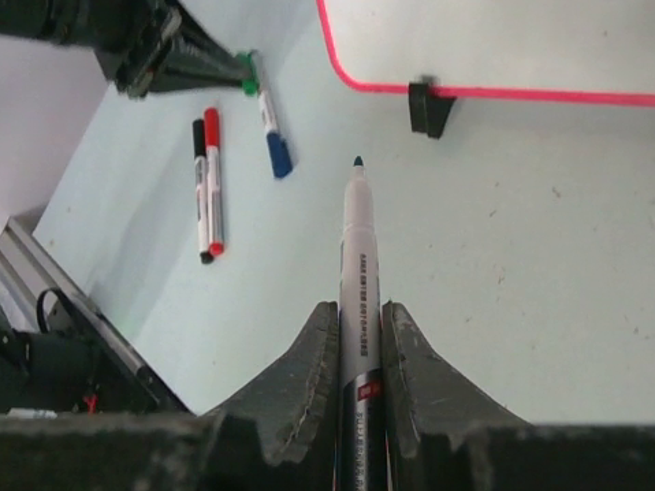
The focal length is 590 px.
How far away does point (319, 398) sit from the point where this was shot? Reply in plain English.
It's about 88 millimeters away.
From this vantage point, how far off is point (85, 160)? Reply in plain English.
668 millimeters, roughly.
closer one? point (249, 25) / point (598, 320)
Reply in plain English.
Point (598, 320) is closer to the camera.
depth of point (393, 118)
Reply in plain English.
About 400 millimeters.
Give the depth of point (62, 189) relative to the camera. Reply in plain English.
It's about 682 millimeters away.
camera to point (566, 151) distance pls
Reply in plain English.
Depth: 314 millimeters.
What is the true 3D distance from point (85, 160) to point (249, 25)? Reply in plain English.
That's roughly 255 millimeters.
